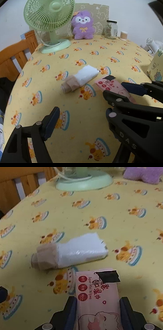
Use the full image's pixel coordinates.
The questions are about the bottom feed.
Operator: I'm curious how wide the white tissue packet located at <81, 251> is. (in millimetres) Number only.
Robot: 30
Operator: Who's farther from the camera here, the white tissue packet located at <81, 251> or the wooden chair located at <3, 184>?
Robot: wooden chair
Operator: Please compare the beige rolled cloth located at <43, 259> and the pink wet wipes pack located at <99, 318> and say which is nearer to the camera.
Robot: pink wet wipes pack
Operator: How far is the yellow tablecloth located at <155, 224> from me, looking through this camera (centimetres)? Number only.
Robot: 21.7
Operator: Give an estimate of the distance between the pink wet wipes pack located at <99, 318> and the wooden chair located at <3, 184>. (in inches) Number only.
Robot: 33.4
